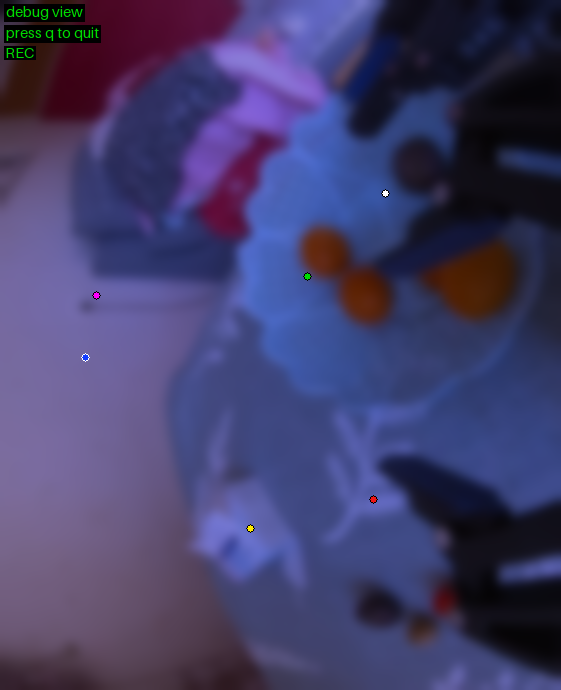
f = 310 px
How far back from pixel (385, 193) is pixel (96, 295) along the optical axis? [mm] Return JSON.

{"value_mm": 1068}

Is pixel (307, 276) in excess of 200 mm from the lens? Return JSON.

{"value": true}

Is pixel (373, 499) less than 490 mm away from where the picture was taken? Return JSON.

{"value": true}

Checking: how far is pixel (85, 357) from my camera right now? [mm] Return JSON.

{"value_mm": 1086}

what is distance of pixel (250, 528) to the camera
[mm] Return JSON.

{"value_mm": 272}

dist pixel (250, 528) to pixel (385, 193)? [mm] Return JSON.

{"value_mm": 330}

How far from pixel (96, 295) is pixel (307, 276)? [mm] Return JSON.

{"value_mm": 1379}

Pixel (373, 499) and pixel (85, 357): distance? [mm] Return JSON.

{"value_mm": 1247}

